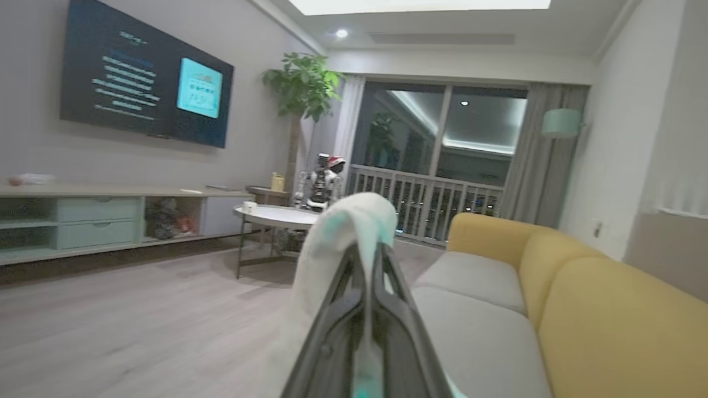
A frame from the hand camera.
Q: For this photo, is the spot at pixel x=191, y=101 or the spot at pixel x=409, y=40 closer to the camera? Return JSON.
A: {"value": "spot at pixel x=191, y=101"}
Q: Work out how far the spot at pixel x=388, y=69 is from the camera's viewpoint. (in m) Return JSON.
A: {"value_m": 3.97}
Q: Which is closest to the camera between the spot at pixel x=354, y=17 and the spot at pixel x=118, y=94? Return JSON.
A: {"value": "spot at pixel x=118, y=94"}
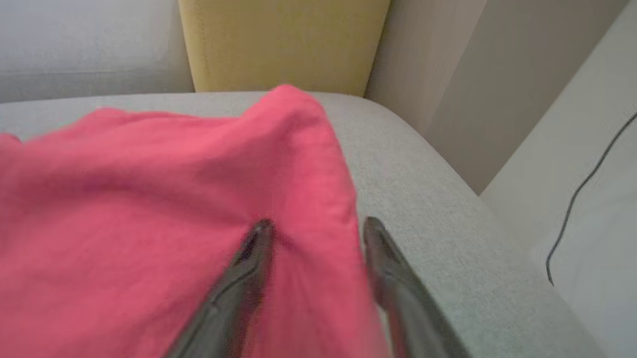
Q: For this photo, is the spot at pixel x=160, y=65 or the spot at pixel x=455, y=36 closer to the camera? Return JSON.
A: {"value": "spot at pixel x=455, y=36"}
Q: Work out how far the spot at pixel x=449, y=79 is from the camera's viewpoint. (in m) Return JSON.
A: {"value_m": 0.40}
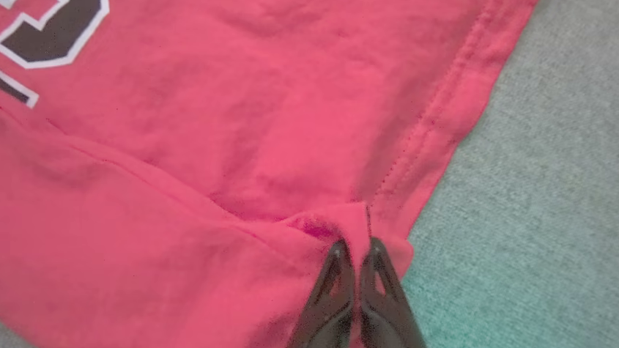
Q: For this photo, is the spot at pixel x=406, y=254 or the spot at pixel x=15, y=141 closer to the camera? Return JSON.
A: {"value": "spot at pixel x=406, y=254"}
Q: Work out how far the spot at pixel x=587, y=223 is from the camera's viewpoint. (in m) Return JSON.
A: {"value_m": 0.11}
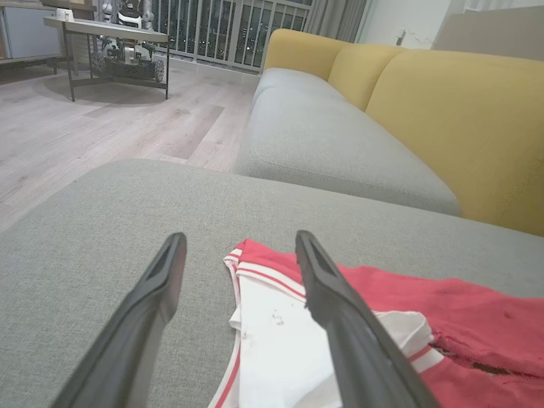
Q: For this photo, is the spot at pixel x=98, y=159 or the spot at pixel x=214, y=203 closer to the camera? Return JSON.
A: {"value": "spot at pixel x=214, y=203"}
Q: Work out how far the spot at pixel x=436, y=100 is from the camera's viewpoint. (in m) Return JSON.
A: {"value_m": 1.02}
